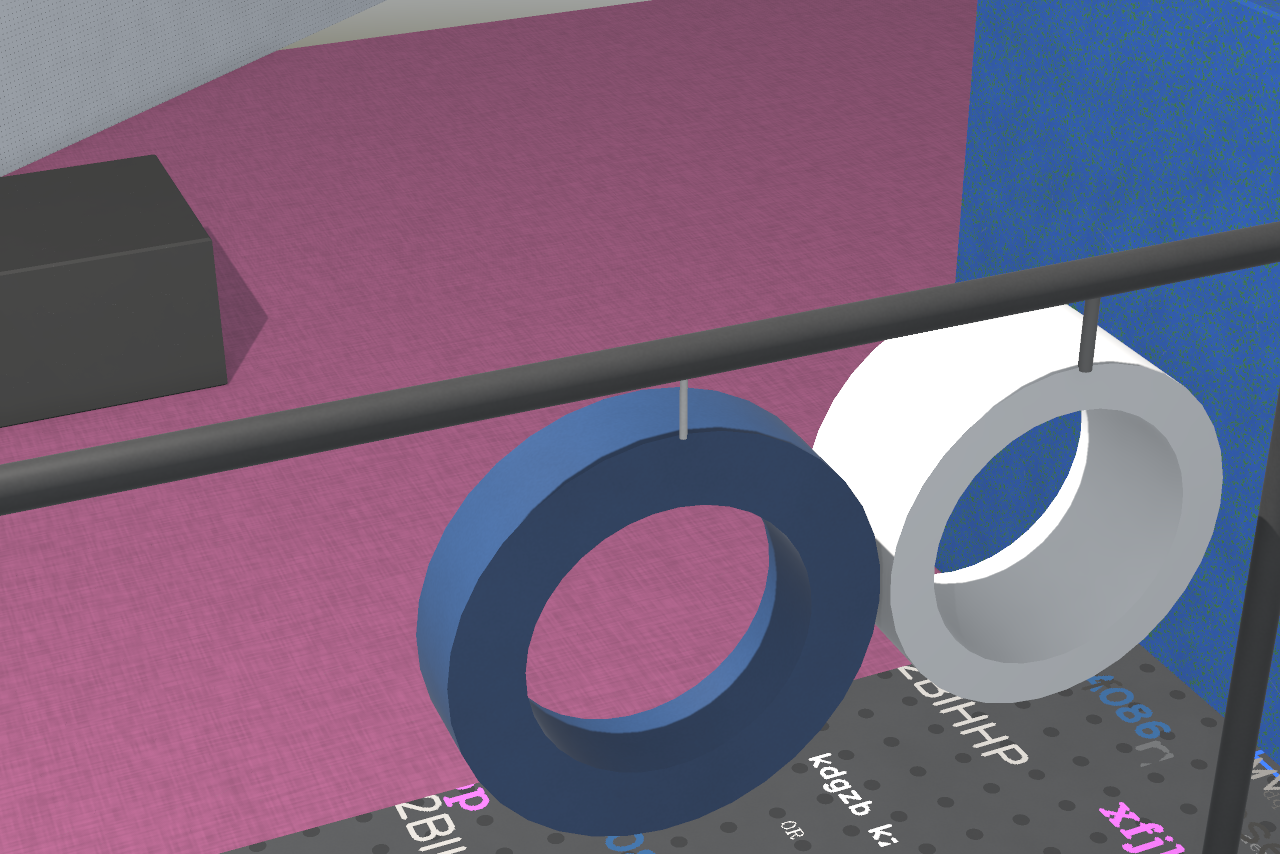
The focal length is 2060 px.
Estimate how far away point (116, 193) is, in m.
3.22
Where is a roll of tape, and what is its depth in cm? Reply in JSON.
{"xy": [566, 518], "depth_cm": 47.1}
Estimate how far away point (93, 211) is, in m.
3.15
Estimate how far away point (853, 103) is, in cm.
429.7
